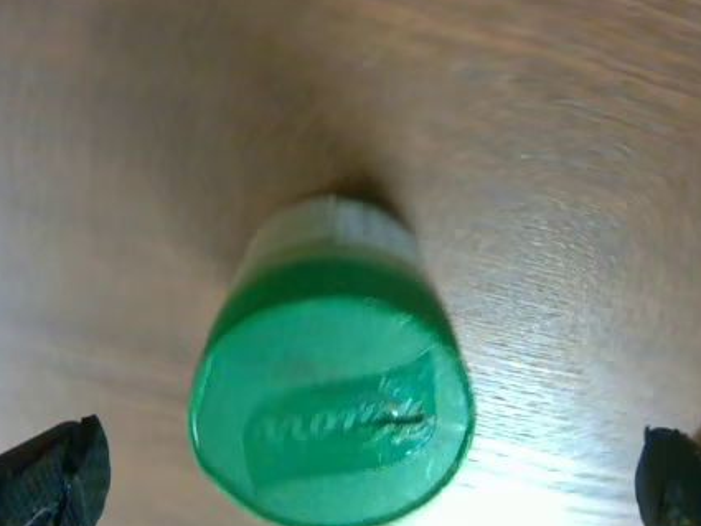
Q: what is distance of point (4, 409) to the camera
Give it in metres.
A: 0.215 m
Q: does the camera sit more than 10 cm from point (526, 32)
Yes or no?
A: yes
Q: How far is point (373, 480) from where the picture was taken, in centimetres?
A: 12.1 cm
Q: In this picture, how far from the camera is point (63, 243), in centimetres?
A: 19.1 cm
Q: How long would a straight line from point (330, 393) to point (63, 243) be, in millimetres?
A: 128 mm
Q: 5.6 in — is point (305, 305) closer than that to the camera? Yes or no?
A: yes
